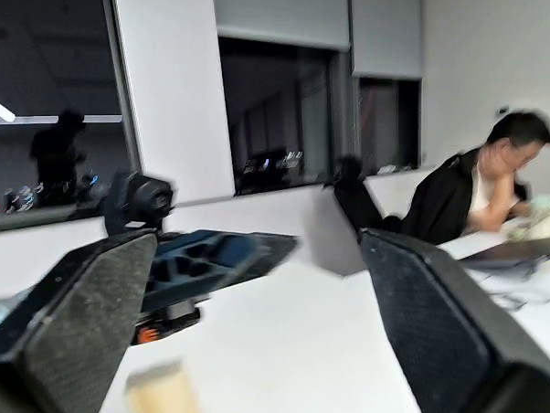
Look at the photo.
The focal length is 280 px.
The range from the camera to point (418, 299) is 7 cm.
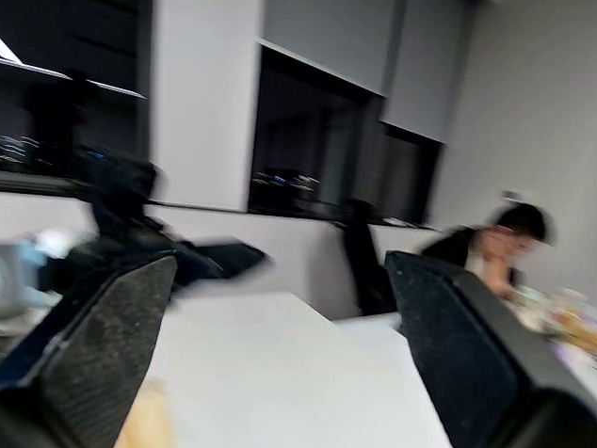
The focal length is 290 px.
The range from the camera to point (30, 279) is 23 cm.
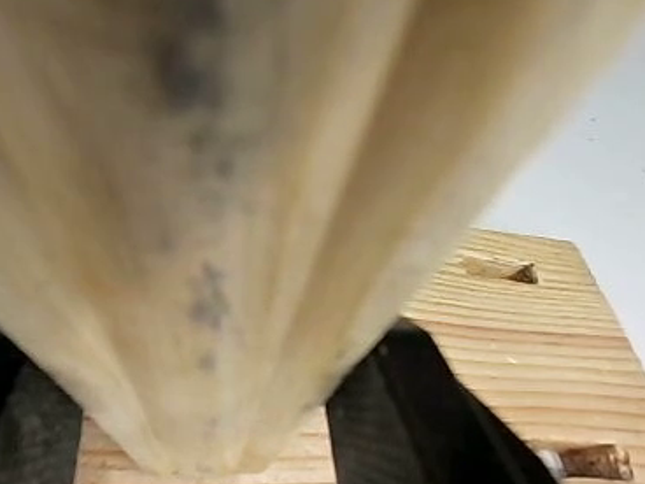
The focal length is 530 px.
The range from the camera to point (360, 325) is 7 cm.
